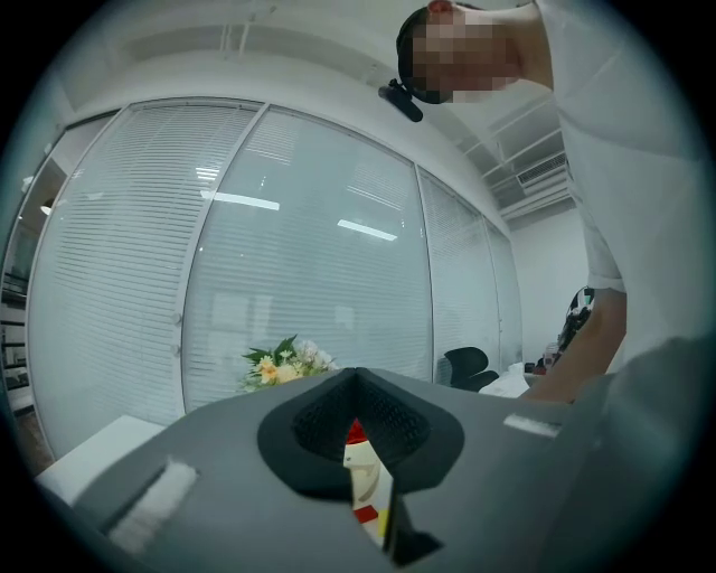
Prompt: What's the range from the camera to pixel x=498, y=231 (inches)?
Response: It's 72.1 inches away.

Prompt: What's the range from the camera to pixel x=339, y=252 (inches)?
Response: It's 27.3 inches away.

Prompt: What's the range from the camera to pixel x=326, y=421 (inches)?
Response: It's 2.8 inches away.

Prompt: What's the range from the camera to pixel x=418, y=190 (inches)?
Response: It's 41.5 inches away.

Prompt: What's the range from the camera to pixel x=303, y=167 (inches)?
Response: It's 26.8 inches away.

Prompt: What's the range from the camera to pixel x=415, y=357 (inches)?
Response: It's 30.9 inches away.

